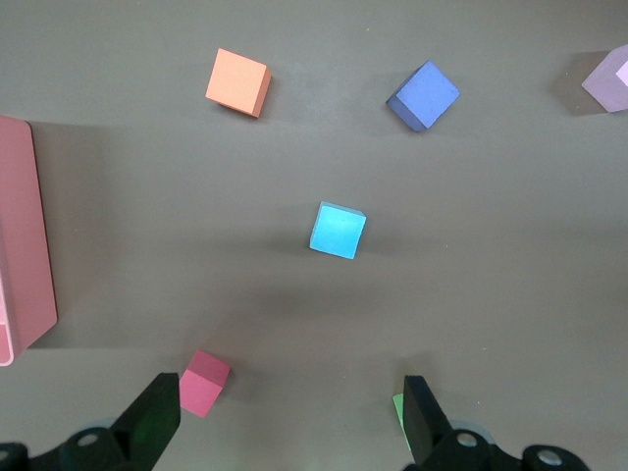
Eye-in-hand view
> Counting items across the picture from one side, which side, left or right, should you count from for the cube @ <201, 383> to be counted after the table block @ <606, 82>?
Right.
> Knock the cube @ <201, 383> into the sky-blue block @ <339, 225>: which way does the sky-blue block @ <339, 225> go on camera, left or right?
Right.
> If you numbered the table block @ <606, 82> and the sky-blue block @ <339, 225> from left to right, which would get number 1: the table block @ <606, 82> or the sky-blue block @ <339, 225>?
The sky-blue block.
